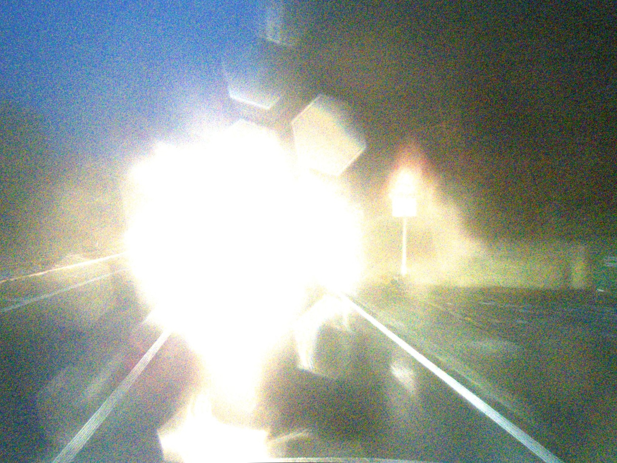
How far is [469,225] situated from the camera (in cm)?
1663

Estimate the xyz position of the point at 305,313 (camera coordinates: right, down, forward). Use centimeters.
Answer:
(-27, 618, 4970)

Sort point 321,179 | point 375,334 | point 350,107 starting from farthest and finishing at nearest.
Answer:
point 321,179 > point 350,107 > point 375,334

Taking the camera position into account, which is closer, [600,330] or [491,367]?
[491,367]

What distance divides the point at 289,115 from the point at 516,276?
38456 millimetres

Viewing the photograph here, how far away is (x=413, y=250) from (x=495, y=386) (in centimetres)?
1179

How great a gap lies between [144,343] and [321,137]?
40.9 meters

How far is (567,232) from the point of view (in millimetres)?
15226

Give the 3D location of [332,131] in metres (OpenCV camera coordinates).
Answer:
(1.89, -7.52, 49.29)

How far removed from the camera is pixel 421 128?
773 inches

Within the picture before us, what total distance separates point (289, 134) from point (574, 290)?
37.2 m

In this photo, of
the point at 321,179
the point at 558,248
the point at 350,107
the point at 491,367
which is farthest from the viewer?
the point at 321,179

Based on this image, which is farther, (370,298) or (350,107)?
(350,107)

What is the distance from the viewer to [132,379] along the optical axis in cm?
660

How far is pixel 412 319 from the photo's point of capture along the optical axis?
35.9ft

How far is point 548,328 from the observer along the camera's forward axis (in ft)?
33.5

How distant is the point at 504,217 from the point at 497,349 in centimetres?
922

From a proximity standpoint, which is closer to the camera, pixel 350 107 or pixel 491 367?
pixel 491 367

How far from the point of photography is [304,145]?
49843 mm

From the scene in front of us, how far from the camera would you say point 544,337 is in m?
9.37

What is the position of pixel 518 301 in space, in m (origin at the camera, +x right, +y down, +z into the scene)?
(4.52, 1.43, 13.52)

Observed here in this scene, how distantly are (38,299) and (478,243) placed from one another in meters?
10.9

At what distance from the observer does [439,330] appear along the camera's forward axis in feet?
32.2
